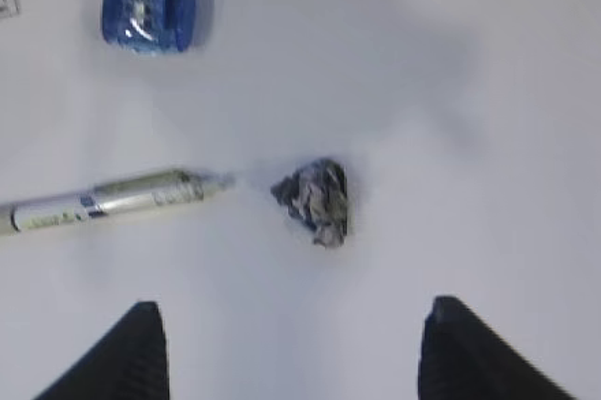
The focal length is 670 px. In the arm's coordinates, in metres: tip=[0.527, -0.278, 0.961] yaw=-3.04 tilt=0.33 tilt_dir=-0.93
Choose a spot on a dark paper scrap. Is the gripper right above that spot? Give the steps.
Dark paper scrap: pixel (314, 198)
Where the gripper would land: (347, 187)
Offset right in the picture ≈ -0.012 m
Offset up in the picture ≈ -0.003 m
Picture right, in the arm's axes = (cos(yaw), sin(yaw)) = (cos(-3.04), sin(-3.04)) = (-0.995, -0.101)
Picture up, in the arm's axes = (-sin(yaw), cos(yaw)) = (0.101, -0.995)
Move = offset right * picture right + offset up * picture up = -0.012 * (-0.995, -0.101) + (-0.003) * (0.101, -0.995) = (0.012, 0.004) m
New position = tip + move = (0.527, -0.278) + (0.012, 0.004) = (0.539, -0.274) m
Distance to move = sqrt(0.012^2 + 0.004^2) = 0.013 m
Lined up (within 0.02 m)? 0.013 < 0.02, so yes
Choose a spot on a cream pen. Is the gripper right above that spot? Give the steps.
Cream pen: pixel (73, 208)
Where the gripper would land: (347, 187)
Offset right in the picture ≈ -0.119 m
Offset up in the picture ≈ -0.012 m
Picture right, in the arm's axes = (cos(yaw), sin(yaw)) = (cos(-3.04), sin(-3.04)) = (-0.995, -0.101)
Picture up, in the arm's axes = (-sin(yaw), cos(yaw)) = (0.101, -0.995)
Move = offset right * picture right + offset up * picture up = -0.119 * (-0.995, -0.101) + (-0.012) * (0.101, -0.995) = (0.117, 0.024) m
New position = tip + move = (0.527, -0.278) + (0.117, 0.024) = (0.644, -0.254) m
Distance to move = sqrt(0.117^2 + 0.024^2) = 0.119 m
Lined up (within 0.02 m)? 0.119 >= 0.02, so no
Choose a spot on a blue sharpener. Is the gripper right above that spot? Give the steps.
Blue sharpener: pixel (146, 4)
Where the gripper would land: (347, 187)
Offset right in the picture ≈ -0.083 m
Offset up in the picture ≈ 0.074 m
Picture right, in the arm's axes = (cos(yaw), sin(yaw)) = (cos(-3.04), sin(-3.04)) = (-0.995, -0.101)
Picture up, in the arm's axes = (-sin(yaw), cos(yaw)) = (0.101, -0.995)
Move = offset right * picture right + offset up * picture up = -0.083 * (-0.995, -0.101) + 0.074 * (0.101, -0.995) = (0.090, -0.065) m
New position = tip + move = (0.527, -0.278) + (0.090, -0.065) = (0.617, -0.343) m
Distance to move = sqrt(0.090^2 + (-0.065)^2) = 0.111 m
Lined up (within 0.02 m)? 0.111 >= 0.02, so no
